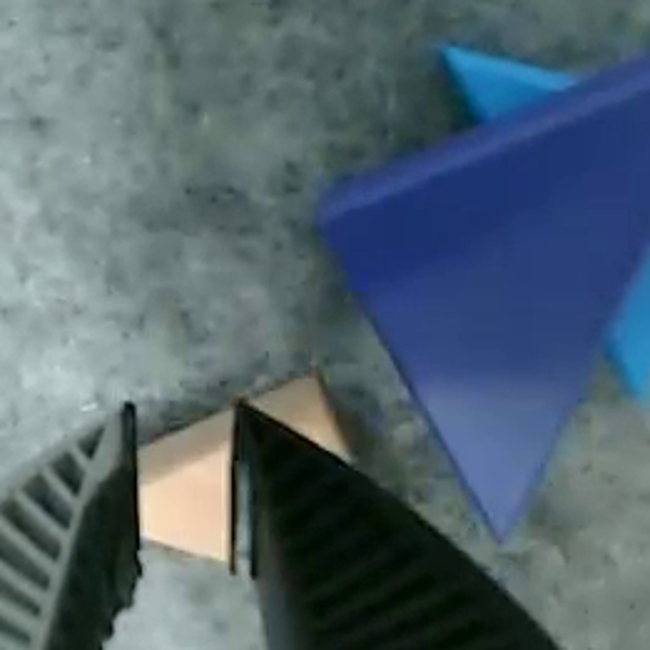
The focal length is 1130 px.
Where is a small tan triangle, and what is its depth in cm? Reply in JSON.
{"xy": [190, 494], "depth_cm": 13.4}
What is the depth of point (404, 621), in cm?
9.5
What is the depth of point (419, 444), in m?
0.14
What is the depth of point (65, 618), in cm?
9.6
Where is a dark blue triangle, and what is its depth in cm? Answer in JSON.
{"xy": [531, 252], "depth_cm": 11.5}
